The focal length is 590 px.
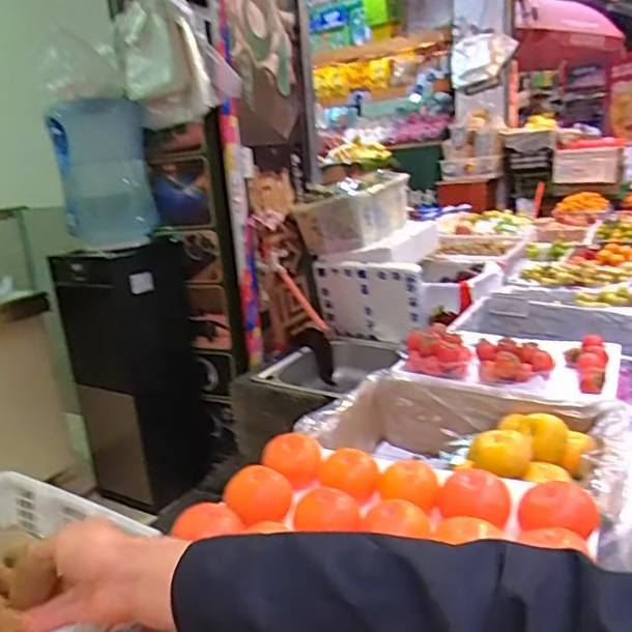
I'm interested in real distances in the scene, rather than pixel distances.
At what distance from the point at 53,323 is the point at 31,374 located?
15.1 cm

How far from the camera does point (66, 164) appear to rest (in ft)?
5.309

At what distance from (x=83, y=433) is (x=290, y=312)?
709mm

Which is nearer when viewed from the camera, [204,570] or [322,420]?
[204,570]

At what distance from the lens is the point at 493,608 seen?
0.286 meters

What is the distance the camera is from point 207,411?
5.980 ft

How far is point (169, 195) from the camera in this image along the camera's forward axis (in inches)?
66.81

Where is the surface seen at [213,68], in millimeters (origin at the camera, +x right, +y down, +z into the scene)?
(-262, -635, 1523)

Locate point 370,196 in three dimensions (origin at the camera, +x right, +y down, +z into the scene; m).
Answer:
(0.165, -0.362, 1.794)

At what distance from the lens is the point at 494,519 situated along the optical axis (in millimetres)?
610

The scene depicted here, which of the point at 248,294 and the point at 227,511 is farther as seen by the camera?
the point at 248,294

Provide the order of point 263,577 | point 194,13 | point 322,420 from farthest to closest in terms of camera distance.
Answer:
point 194,13 > point 322,420 > point 263,577

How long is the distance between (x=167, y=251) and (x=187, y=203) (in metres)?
0.146

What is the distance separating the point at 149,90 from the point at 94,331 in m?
0.668

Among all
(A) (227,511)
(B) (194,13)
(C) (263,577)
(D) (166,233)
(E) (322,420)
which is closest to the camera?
(C) (263,577)

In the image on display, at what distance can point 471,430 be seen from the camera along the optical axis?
3.498ft

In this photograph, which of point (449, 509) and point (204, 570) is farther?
point (449, 509)

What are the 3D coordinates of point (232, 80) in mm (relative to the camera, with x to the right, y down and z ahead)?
(-215, -608, 1529)

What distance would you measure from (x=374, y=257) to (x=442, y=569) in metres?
1.410

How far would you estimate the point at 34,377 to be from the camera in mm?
1628

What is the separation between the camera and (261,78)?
6.002 feet

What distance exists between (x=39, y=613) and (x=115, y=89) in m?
1.500

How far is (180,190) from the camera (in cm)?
168.1
